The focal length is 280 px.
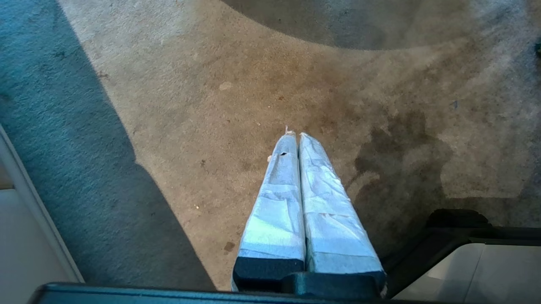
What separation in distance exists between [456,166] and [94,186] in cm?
79.8

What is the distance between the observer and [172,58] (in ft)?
1.988

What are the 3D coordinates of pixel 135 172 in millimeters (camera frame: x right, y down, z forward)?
(-302, 35, 608)

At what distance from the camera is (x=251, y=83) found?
59.9 cm

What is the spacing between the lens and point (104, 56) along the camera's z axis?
2.008ft

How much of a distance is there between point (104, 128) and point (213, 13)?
0.355 m

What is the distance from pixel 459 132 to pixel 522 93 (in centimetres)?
15.7

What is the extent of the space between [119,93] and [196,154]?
0.731 feet

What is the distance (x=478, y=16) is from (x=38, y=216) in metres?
0.961

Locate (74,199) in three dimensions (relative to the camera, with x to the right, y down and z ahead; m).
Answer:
(-0.446, 0.097, 0.614)

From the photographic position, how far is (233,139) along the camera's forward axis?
0.600 m

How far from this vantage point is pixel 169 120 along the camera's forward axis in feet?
1.986

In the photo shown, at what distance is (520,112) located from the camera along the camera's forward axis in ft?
1.903

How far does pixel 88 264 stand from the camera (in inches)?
24.16

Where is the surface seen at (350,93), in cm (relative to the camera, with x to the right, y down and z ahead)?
(17.1, -13.7, 59.2)

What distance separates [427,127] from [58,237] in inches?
30.02

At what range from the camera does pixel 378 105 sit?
0.590 metres

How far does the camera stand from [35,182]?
2.027ft
